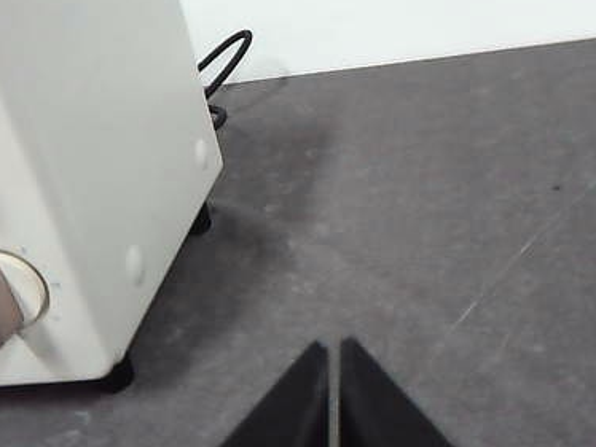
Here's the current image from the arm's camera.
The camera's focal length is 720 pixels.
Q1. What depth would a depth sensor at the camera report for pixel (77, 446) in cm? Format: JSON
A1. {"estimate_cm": 32.8}

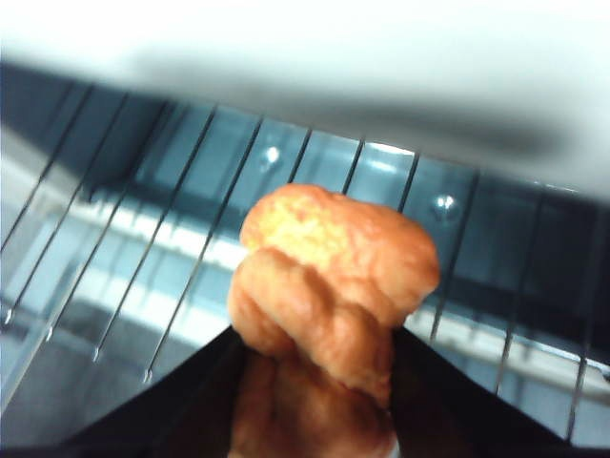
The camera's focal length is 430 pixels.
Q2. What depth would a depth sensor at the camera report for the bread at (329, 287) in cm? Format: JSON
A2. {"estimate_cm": 10.6}

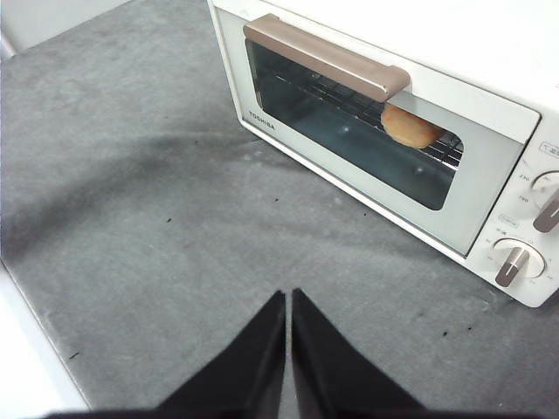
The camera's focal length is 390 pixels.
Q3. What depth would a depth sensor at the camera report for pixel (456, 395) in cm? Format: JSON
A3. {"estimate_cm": 31.4}

